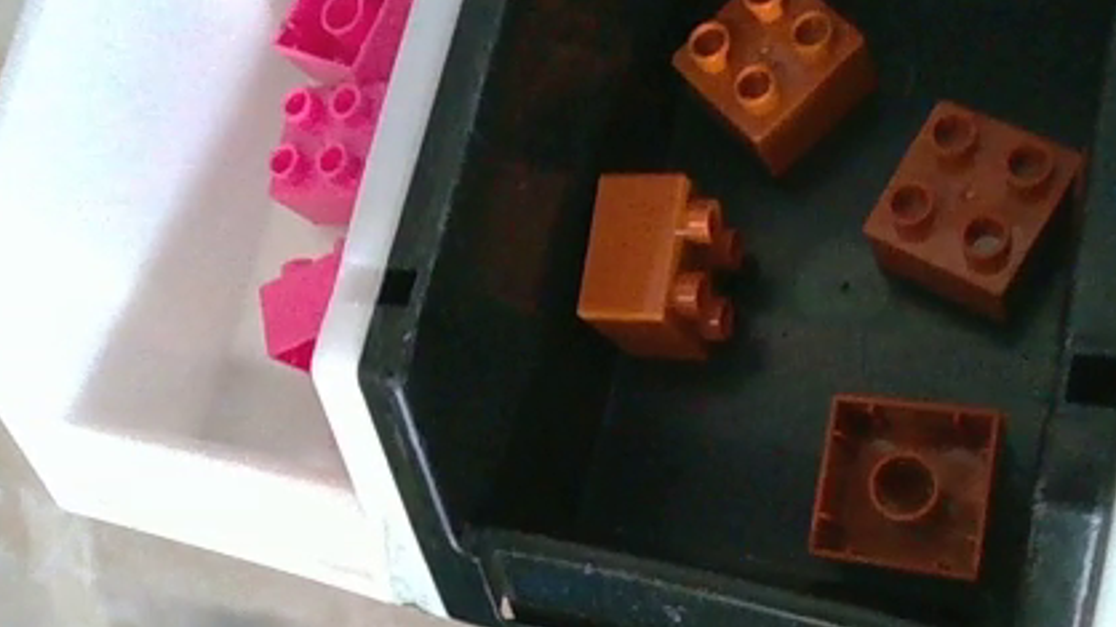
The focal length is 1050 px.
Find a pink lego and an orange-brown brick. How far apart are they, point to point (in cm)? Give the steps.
Pink lego: at (343, 28), depth ≈ 27.8 cm
Orange-brown brick: at (783, 68), depth ≈ 22.5 cm
Gap in the image plane ≈ 11.4 cm
Depth gap = 27.8 - 22.5 = 5.3 cm
Total distance = √(gap in the image plane² + depth gap²) = √(11.4² + 5.3²) = 12.6 cm
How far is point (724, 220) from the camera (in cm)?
24.5
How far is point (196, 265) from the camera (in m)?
0.282
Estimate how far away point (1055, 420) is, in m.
0.137
